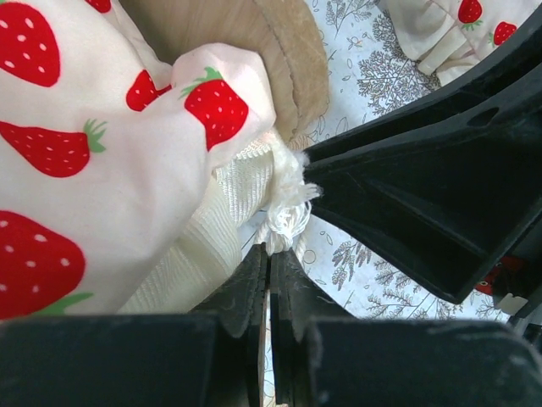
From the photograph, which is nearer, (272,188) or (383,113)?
(272,188)

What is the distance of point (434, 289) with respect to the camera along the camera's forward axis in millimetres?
130

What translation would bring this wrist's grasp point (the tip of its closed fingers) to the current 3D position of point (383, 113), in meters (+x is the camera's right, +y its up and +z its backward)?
(0.083, 0.088, -0.124)

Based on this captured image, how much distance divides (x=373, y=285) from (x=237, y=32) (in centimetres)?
21.0

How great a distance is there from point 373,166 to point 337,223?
3.0cm

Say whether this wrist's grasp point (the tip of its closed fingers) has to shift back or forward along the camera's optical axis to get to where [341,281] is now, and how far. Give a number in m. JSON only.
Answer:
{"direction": "forward", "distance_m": 0.096}

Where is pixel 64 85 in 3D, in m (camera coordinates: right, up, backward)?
(-0.048, 0.027, -0.085)

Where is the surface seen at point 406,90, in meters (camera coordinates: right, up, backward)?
(0.107, 0.089, -0.283)

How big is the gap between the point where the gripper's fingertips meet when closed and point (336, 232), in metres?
0.108

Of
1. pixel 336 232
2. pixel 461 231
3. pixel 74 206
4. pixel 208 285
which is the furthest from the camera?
pixel 336 232

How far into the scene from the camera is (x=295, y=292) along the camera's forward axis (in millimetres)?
90

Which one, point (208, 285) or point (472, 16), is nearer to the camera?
point (208, 285)

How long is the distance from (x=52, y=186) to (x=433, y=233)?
12.0cm

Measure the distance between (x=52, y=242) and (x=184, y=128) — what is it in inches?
1.35

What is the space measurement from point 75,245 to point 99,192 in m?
0.012

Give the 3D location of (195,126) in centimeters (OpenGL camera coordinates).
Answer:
(-1.7, 1.7, -8.1)

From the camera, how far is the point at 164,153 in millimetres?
78

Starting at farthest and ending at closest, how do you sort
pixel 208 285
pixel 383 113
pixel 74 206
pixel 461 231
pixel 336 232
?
pixel 383 113 → pixel 336 232 → pixel 461 231 → pixel 208 285 → pixel 74 206

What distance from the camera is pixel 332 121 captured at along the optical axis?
0.842 feet

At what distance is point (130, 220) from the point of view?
0.075 meters

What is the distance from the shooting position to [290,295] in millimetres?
89

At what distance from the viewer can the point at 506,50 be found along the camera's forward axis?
0.409 ft

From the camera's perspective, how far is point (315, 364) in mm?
31

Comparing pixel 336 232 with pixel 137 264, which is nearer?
pixel 137 264

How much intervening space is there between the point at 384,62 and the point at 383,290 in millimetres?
172

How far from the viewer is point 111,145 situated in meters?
0.080

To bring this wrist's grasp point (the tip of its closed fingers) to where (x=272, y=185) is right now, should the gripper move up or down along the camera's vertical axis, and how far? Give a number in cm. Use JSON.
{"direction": "up", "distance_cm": 2.6}
